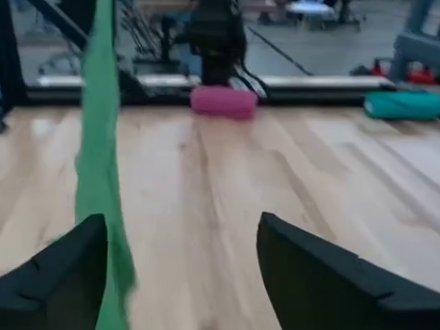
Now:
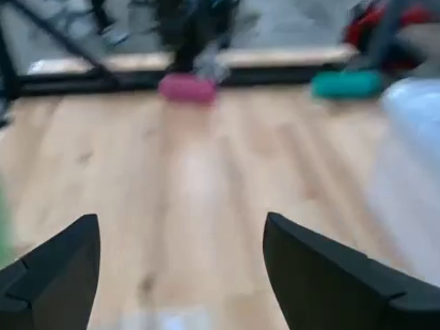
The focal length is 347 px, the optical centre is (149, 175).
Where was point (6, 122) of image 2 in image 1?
[4, 127]
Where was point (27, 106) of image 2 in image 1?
[27, 115]
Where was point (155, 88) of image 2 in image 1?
[184, 101]
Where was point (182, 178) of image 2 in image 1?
[231, 194]
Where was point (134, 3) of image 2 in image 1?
[137, 62]
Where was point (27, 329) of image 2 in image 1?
on the gripper
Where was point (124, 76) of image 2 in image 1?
[145, 89]
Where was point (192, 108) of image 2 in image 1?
[229, 124]
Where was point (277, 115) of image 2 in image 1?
[331, 134]
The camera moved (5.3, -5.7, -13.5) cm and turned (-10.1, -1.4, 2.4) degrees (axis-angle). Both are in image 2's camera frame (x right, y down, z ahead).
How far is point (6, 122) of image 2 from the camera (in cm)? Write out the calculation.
In image 1: (4, 127)
Lens distortion: small
Corrected for the turn = (4, 127) rotated by (10.1, 1.4, -2.4) degrees = (5, 70)
Disparity in y = 70 - 122 = -52 px
Pixels from centre = 70 - 175 = -105 px
Depth = (focal length × move down - pixels from centre × move ahead) / disparity = (347 × (-5.7) - (-105) × (-13.5)) / (-52) = (-1977.9 - 1417.5) / (-52) = -3395.4 / (-52) = 65.3 cm
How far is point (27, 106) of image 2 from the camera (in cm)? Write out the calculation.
In image 1: (27, 115)
Lens distortion: small
Corrected for the turn = (27, 115) rotated by (10.1, 1.4, -2.4) degrees = (27, 55)
Disparity in y = 55 - 106 = -51 px
Pixels from centre = 55 - 175 = -120 px
Depth = (focal length × move down - pixels from centre × move ahead) / disparity = (347 × (-5.7) - (-120) × (-13.5)) / (-51) = (-1977.9 - 1620) / (-51) = -3597.9 / (-51) = 70.5 cm
